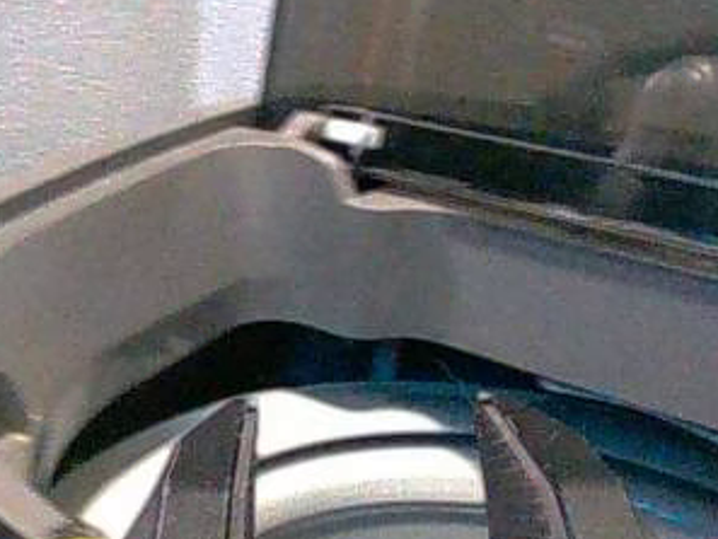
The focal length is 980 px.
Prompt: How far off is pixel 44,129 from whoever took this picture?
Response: 21.7 inches

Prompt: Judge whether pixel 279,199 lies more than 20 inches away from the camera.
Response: No

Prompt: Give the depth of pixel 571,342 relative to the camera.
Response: 16.8 inches

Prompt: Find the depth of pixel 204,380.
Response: 17.7 inches

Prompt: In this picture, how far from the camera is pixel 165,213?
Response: 15.8 inches

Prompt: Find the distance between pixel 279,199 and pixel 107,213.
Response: 3.6 inches

